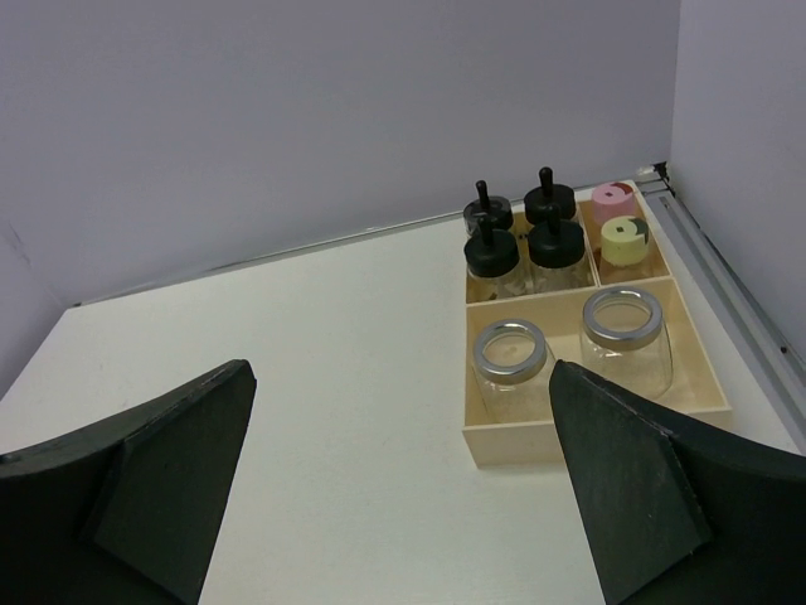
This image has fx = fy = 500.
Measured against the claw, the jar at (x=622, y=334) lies right.
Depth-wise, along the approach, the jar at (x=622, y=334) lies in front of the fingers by 18.3 cm.
